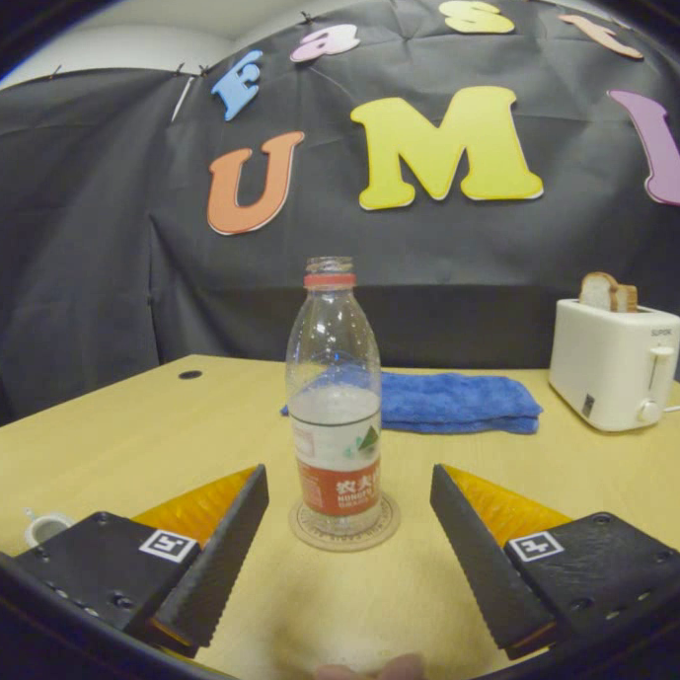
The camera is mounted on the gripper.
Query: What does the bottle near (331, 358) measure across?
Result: About 0.055 metres
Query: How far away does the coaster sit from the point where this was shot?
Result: About 0.194 metres
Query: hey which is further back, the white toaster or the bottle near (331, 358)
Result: The white toaster
